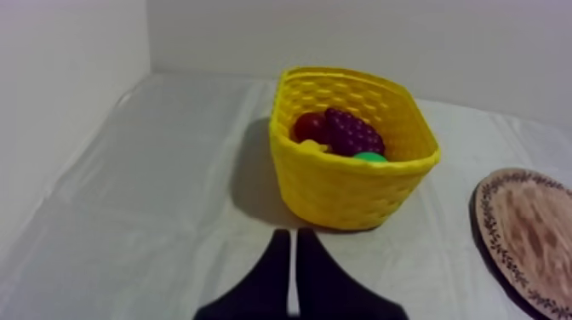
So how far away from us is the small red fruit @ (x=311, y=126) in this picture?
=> about 483 mm
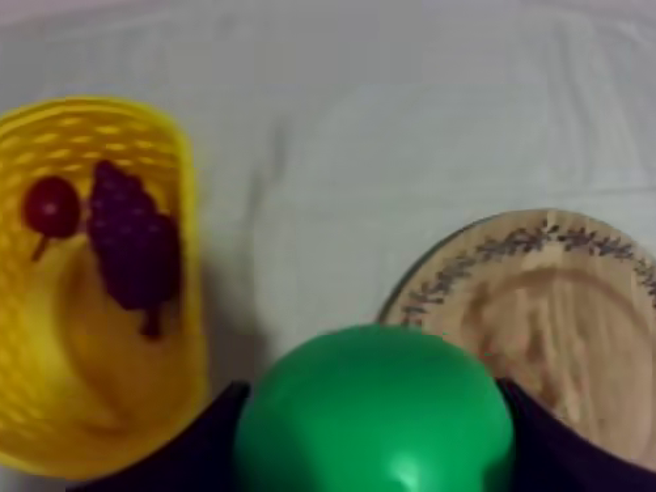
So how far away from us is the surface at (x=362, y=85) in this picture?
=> about 455 mm
